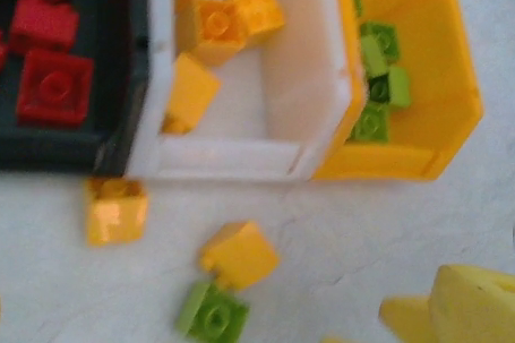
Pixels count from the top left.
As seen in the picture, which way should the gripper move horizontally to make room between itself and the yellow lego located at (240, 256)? Left
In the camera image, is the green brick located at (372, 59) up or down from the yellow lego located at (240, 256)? Up
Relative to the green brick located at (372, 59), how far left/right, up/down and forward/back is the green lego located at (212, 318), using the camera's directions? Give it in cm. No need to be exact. 12 cm left / 16 cm down / 8 cm back
